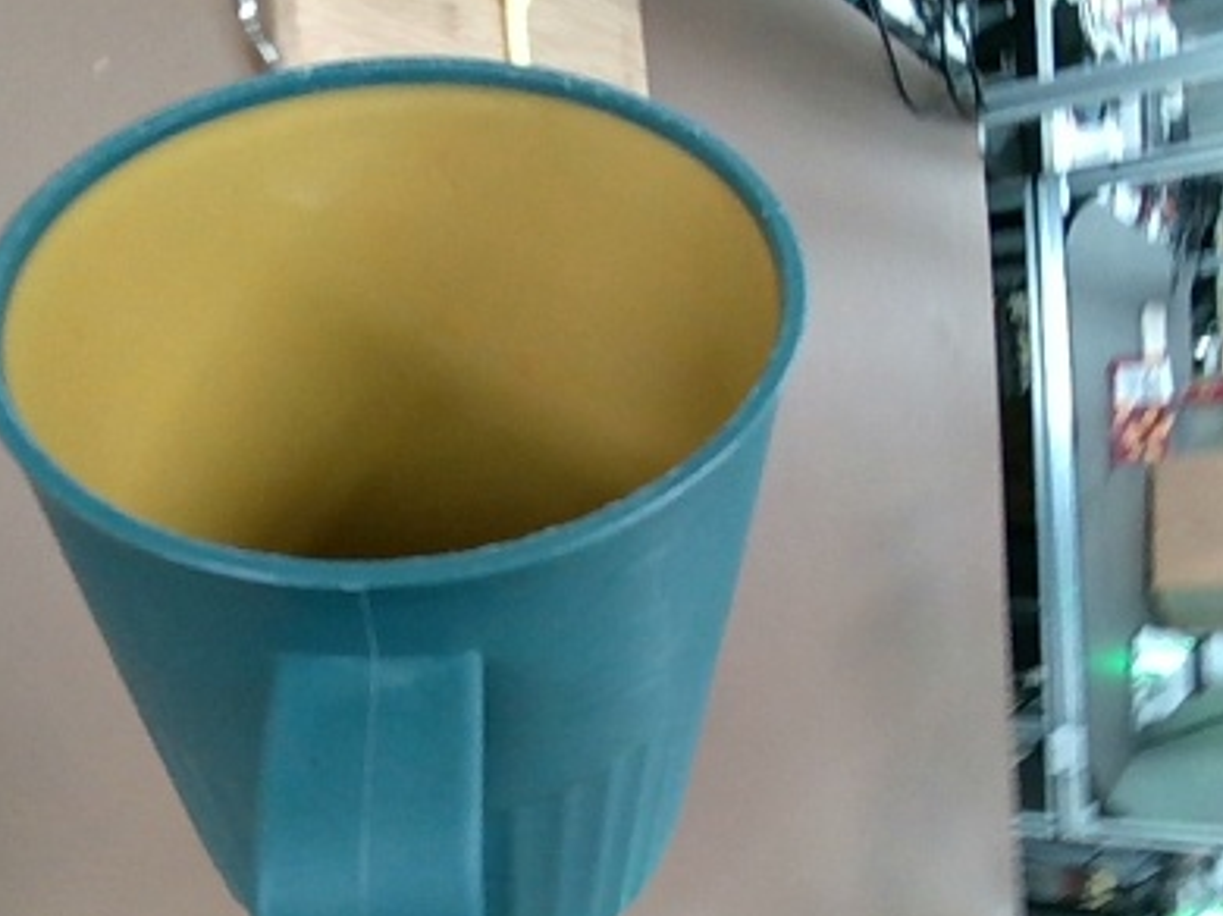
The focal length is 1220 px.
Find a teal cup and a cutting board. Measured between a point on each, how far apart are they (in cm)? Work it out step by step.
Teal cup: at (381, 368), depth ~ 15.9 cm
Cutting board: at (437, 4), depth ~ 58.0 cm
Difference in the image plane ~ 25.6 cm
Depth difference = 58.0 - 15.9 = 42.1 cm
Total distance = sqrt(difference in the image plane**2 + depth difference**2) = sqrt(25.6**2 + 42.1**2) = 49.3 cm
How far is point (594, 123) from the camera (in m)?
0.135
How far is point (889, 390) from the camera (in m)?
1.238
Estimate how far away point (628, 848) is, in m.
0.142
